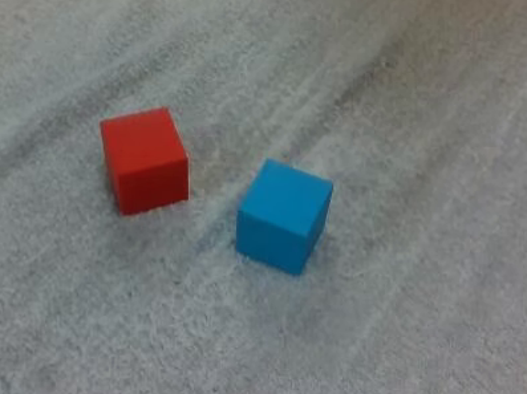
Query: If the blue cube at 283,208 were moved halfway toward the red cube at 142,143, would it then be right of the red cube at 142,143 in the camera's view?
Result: Yes
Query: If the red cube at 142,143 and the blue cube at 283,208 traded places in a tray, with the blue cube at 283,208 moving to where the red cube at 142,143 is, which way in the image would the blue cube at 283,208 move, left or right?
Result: Left
